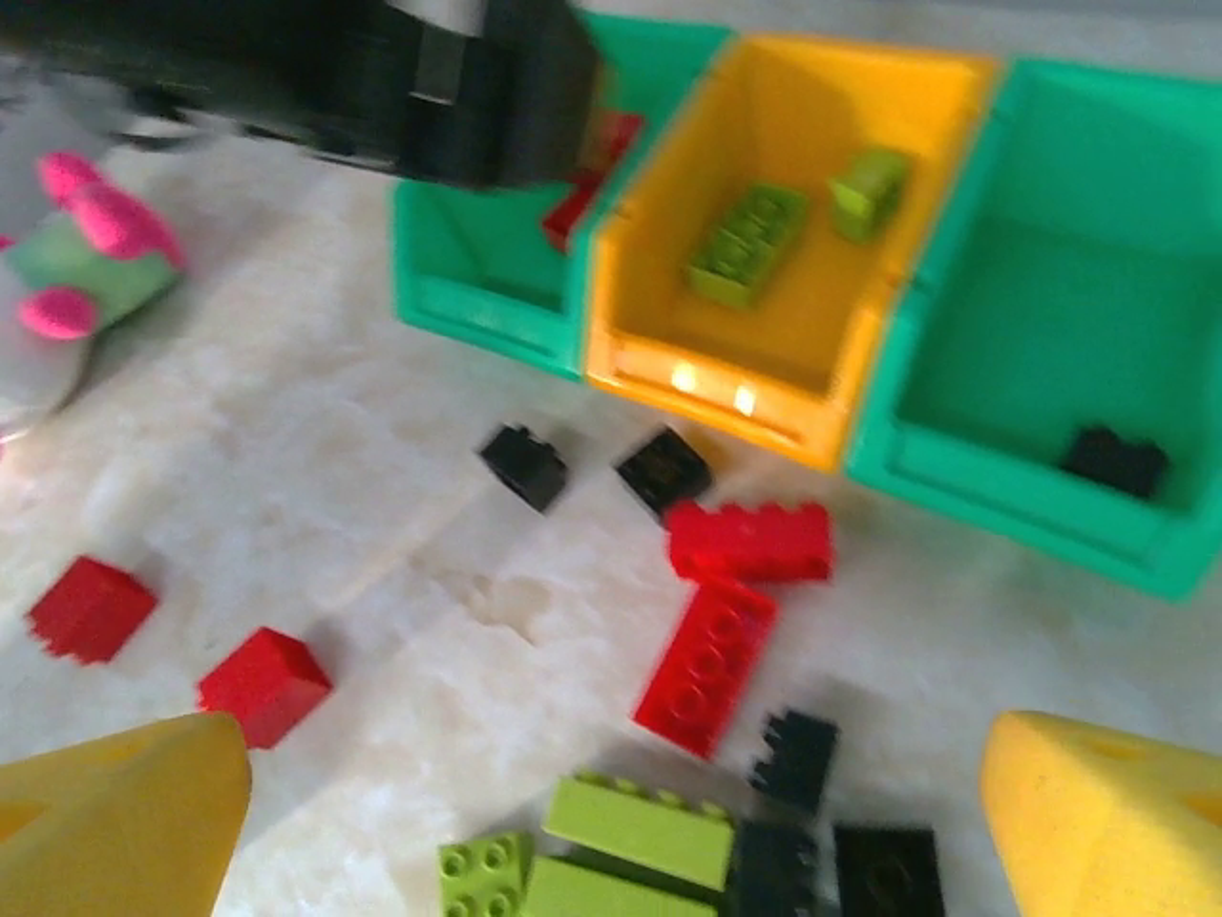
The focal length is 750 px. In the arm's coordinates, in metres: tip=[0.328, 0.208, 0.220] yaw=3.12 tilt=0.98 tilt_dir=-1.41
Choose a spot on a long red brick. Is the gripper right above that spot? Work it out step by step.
Long red brick: at (713, 663)
Where the gripper would land: (753, 829)
Error right in the picture ~ -0.011 m
Error up in the picture ~ 0.058 m
Picture right, in the arm's axes = (cos(yaw), sin(yaw)) = (cos(3.12), sin(3.12)) = (-1.000, 0.022)
Picture up, in the arm's axes = (-sin(yaw), cos(yaw)) = (-0.022, -1.000)
Move = error right * picture right + error up * picture up = -0.011 * (-1.000, 0.022) + 0.058 * (-0.022, -1.000) = (0.010, -0.058) m
Goal = tip + move = (0.328, 0.208) + (0.010, -0.058) = (0.338, 0.150) m
Length of the move = sqrt(0.010**2 + (-0.058)**2) = 0.059 m
Lined up (within 0.02 m)? 0.059 >= 0.02, so no
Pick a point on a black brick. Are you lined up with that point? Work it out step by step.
Black brick: at (1114, 459)
Where the gripper would land: (753, 829)
Error right in the picture ~ 0.140 m
Error up in the picture ~ 0.117 m
Picture right, in the arm's axes = (cos(yaw), sin(yaw)) = (cos(3.12), sin(3.12)) = (-1.000, 0.022)
Picture up, in the arm's axes = (-sin(yaw), cos(yaw)) = (-0.022, -1.000)
Move = error right * picture right + error up * picture up = 0.140 * (-1.000, 0.022) + 0.117 * (-0.022, -1.000) = (-0.143, -0.114) m
Goal = tip + move = (0.328, 0.208) + (-0.143, -0.114) = (0.185, 0.094) m
Length of the move = sqrt((-0.143)**2 + (-0.114)**2) = 0.183 m
Lined up (within 0.02 m)? 0.183 >= 0.02, so no
